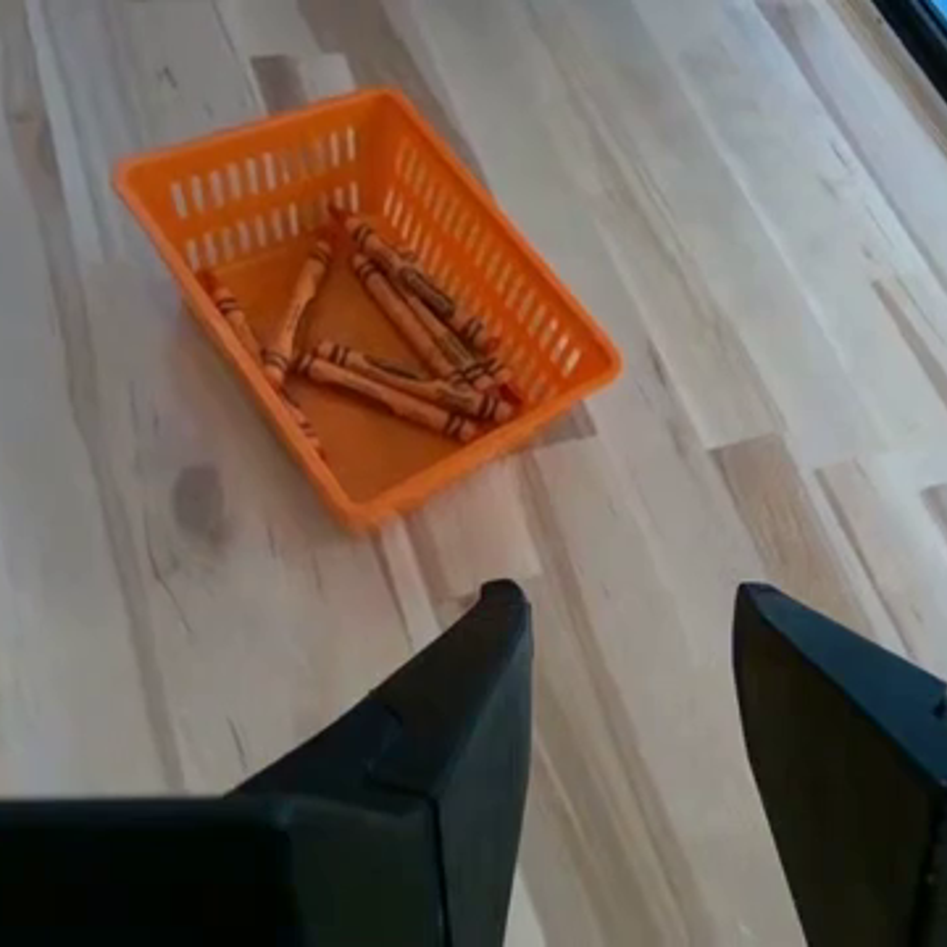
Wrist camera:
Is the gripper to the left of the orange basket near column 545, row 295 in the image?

No.

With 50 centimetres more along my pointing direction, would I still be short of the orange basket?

No.

